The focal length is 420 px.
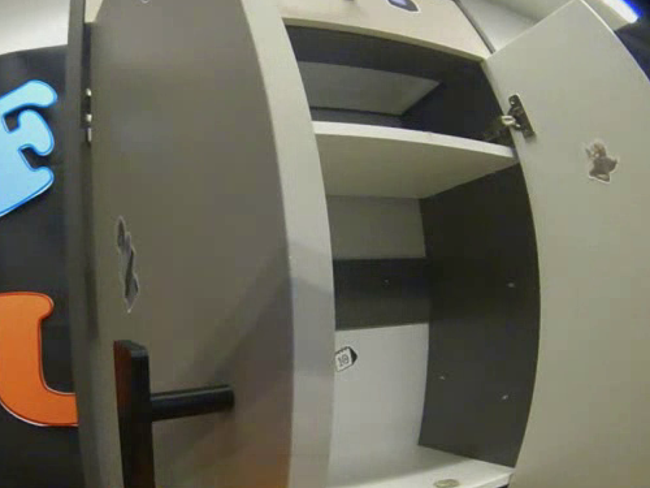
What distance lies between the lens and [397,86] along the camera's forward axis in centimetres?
58.8

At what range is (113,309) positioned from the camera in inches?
9.19

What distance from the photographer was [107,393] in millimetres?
253

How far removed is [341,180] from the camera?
56.4cm

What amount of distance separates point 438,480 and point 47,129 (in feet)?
3.244

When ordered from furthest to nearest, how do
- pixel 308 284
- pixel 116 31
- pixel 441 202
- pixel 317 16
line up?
pixel 441 202
pixel 317 16
pixel 116 31
pixel 308 284

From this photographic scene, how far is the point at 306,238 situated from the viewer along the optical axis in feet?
0.365

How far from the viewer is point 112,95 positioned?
0.242 m

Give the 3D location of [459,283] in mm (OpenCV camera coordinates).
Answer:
(214, 57, 628)

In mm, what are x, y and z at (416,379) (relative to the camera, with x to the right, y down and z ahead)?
(175, 249, 689)

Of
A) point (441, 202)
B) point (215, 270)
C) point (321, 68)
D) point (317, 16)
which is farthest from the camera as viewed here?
point (441, 202)

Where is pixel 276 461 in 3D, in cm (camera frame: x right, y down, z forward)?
(-0.9, 6.8, 10.3)

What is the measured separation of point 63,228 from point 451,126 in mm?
722

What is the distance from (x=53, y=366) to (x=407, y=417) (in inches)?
26.40

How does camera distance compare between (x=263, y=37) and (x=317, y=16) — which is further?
(x=317, y=16)

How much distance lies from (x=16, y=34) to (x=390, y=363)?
1303 millimetres

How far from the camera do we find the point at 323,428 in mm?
104

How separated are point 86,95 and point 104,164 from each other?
0.105 m

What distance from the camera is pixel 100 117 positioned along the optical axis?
268mm

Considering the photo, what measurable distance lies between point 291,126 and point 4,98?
0.919 meters

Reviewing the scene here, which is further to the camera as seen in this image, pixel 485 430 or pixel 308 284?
pixel 485 430

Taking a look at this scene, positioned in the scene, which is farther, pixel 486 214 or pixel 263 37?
pixel 486 214

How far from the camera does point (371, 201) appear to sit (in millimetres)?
693
